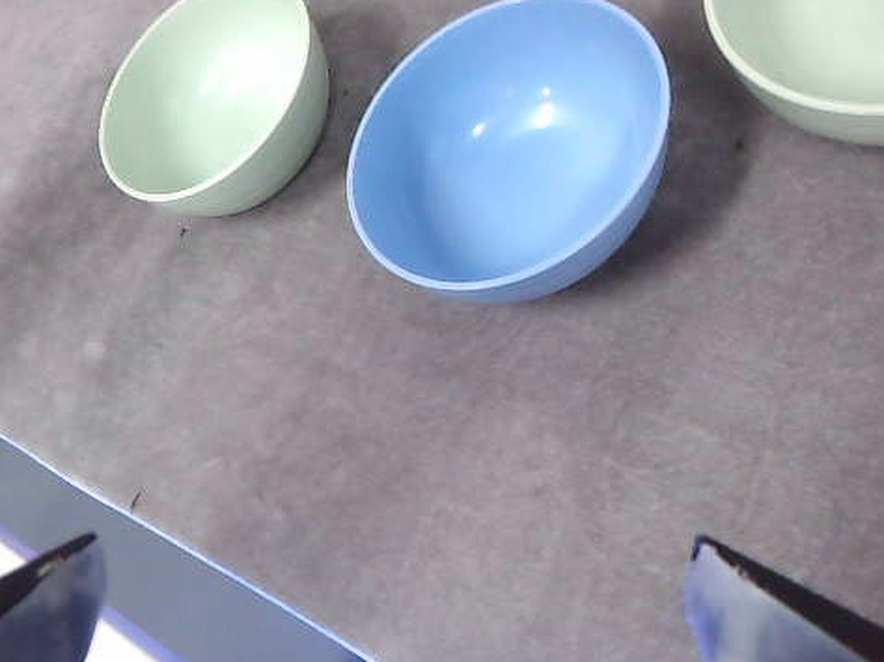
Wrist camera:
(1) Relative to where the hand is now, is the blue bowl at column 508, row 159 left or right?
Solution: right
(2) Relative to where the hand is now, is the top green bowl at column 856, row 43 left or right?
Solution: right
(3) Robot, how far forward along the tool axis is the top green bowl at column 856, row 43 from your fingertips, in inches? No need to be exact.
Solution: 10
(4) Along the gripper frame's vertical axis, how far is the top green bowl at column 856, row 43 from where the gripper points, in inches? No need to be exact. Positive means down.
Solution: -3
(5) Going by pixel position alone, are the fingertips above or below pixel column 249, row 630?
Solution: above
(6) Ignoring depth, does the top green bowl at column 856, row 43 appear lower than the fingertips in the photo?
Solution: no
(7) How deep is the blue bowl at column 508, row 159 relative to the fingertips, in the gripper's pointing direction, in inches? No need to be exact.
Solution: 12
